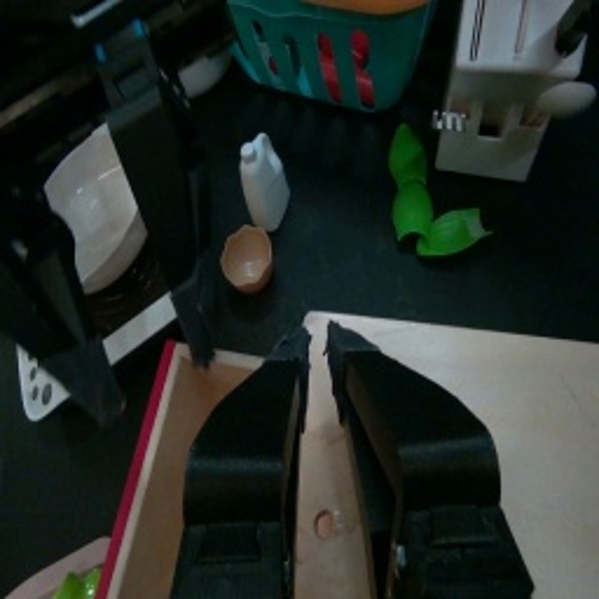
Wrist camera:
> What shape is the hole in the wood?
Round or oval
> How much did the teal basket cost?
I can't tell the basket's price from the photo.
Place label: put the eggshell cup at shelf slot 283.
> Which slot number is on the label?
The label gives slot 283.
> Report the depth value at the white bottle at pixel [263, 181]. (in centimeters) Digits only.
29
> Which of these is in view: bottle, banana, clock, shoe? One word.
Bottle
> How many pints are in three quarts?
There are six pints in three quarts.
